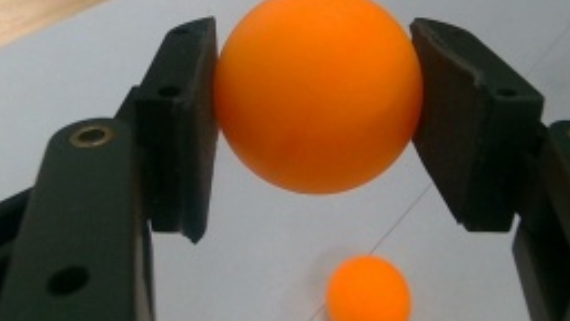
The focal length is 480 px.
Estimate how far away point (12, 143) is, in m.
0.305
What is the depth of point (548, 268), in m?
0.074
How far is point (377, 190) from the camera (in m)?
0.303
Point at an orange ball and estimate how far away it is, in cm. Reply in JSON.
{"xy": [370, 295], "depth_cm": 21.7}
